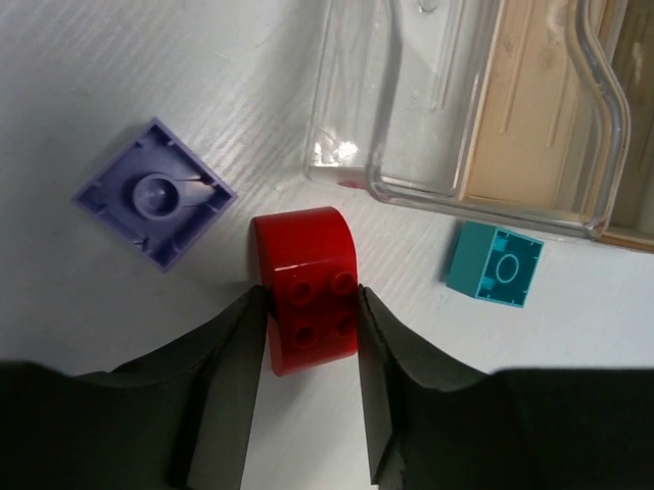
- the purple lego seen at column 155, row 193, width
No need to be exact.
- That'd be about 3 centimetres.
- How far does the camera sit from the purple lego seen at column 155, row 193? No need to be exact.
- Depth: 11 centimetres.
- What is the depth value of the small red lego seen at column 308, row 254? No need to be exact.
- That's 14 centimetres.
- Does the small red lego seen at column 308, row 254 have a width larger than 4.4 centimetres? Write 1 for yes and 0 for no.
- 0
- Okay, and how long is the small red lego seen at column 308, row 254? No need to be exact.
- About 6 centimetres, I think.
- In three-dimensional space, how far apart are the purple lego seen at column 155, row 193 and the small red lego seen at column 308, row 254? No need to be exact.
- approx 5 centimetres
